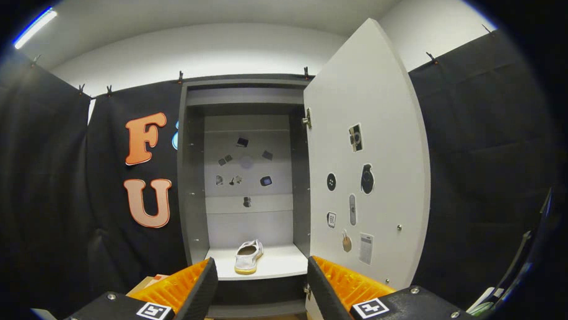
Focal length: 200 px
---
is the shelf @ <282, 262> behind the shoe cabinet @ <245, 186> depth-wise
no
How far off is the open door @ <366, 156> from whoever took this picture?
294 millimeters
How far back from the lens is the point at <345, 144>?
353 millimeters
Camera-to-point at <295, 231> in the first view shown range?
745 millimeters
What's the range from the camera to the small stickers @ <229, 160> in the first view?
795 millimeters
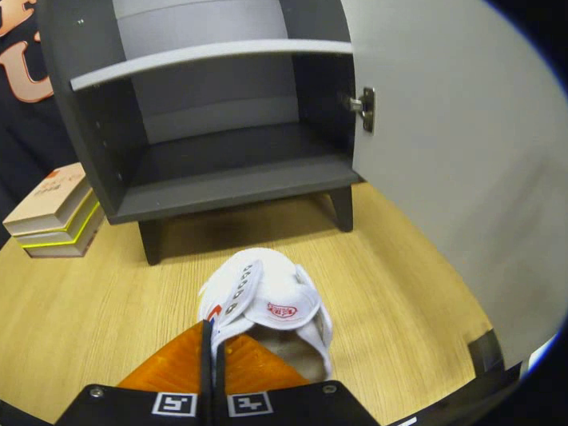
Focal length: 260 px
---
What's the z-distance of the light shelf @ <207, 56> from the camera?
211 millimeters
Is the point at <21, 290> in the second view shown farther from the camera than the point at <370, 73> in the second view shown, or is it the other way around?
the point at <21, 290> in the second view shown
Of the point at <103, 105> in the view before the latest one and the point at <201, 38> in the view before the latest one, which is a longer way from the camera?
the point at <201, 38> in the view before the latest one
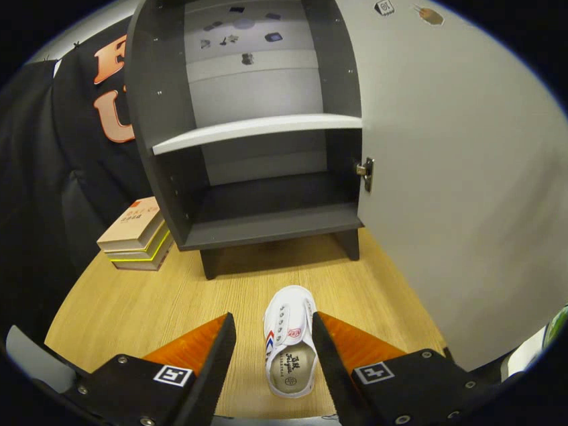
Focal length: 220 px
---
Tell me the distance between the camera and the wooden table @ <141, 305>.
379 millimeters
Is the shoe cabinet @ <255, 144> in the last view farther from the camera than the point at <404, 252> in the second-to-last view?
yes
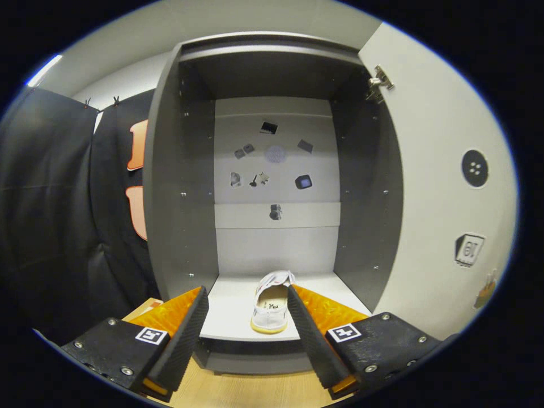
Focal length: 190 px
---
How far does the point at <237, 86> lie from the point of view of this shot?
398 millimeters
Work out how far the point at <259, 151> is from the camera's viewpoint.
499 millimeters
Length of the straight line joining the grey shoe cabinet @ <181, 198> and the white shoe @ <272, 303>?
264 millimeters
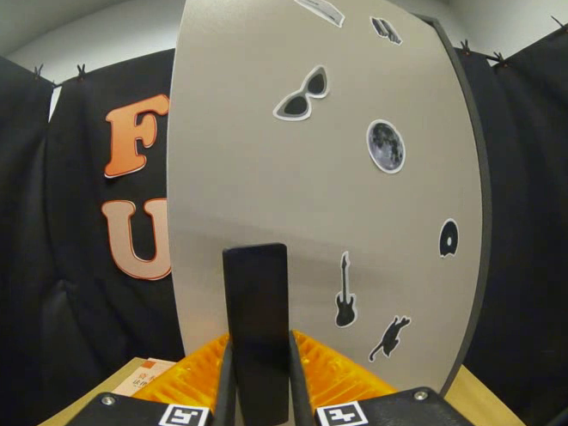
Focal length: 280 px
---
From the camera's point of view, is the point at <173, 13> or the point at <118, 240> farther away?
the point at <173, 13>
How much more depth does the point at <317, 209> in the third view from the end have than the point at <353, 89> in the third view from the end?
132 millimeters
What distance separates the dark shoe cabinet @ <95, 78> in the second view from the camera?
182 millimeters
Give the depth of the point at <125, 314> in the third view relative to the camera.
348 millimeters
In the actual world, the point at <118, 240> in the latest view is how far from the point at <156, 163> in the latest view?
319 millimeters
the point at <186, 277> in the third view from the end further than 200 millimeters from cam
yes
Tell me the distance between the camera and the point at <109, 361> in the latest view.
790 millimeters
